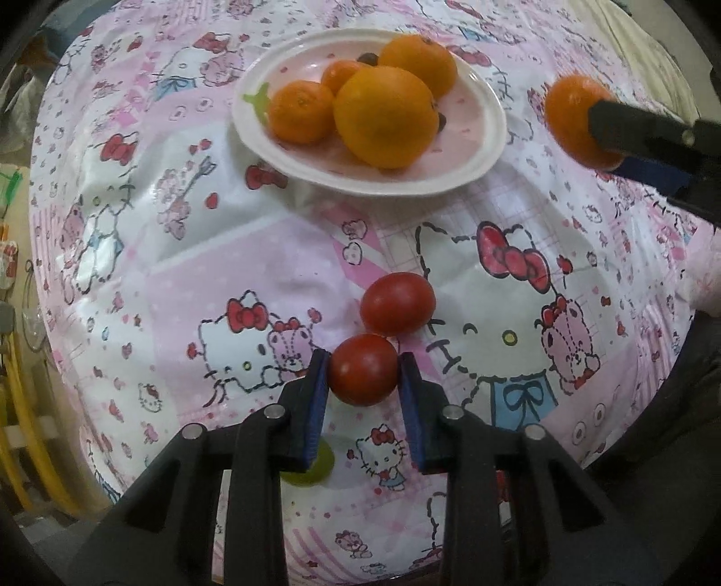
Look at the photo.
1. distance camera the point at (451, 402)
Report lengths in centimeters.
13.5 centimeters
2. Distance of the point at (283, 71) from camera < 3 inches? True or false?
false
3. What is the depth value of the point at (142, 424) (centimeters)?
11.0 centimeters
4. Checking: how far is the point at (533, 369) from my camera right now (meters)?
0.136 meters
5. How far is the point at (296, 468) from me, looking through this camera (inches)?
2.5 inches
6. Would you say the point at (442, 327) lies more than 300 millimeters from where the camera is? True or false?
false
